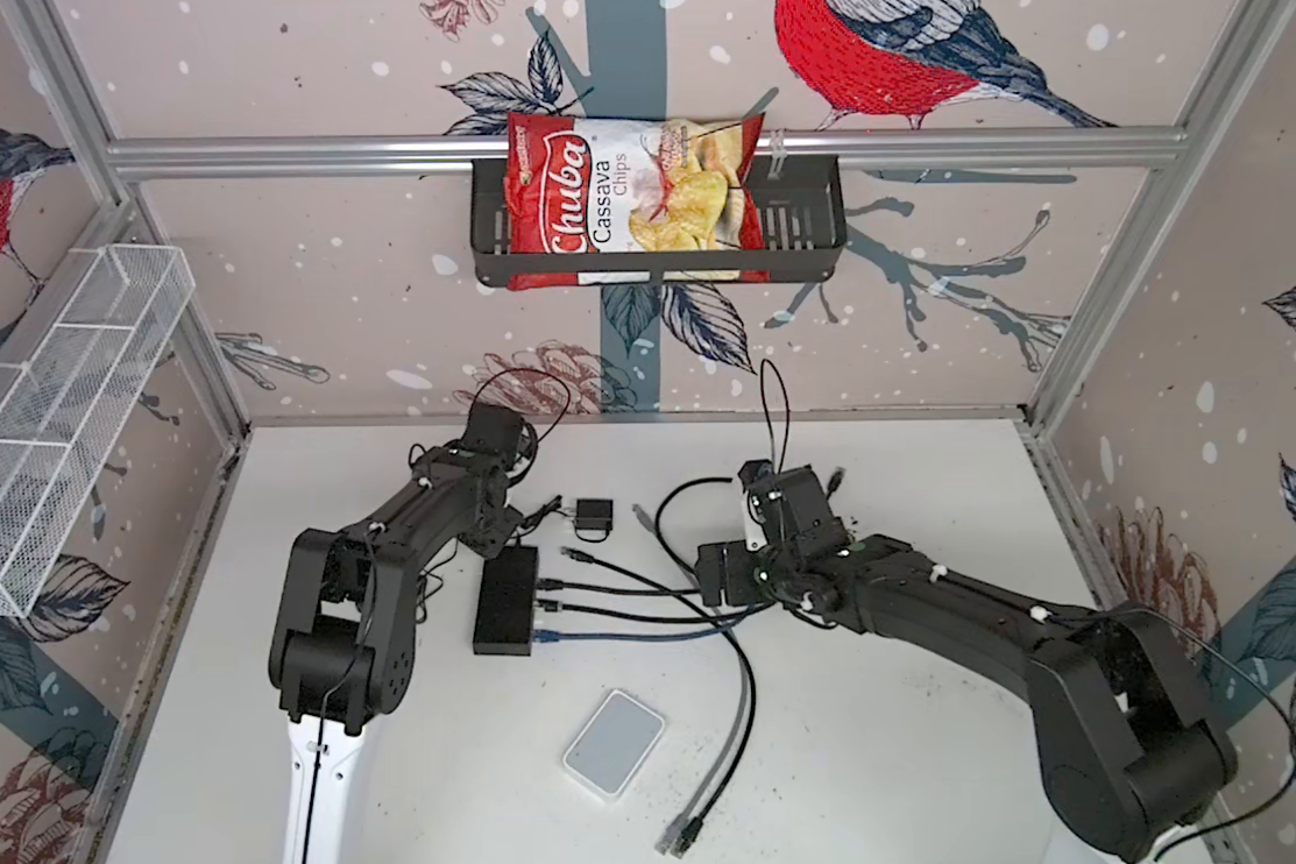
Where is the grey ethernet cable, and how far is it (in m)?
(666, 829), 0.856 m
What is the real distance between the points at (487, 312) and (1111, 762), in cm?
90.2
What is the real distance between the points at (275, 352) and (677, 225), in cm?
63.0
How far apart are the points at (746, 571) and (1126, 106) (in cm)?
66.9
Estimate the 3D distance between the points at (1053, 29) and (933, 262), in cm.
29.6
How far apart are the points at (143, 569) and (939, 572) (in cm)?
98.3
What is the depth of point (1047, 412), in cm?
125.9
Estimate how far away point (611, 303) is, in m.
1.16
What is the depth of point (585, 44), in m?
0.92
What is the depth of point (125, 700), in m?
1.00
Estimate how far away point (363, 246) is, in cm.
108.6
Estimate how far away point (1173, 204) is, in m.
1.00
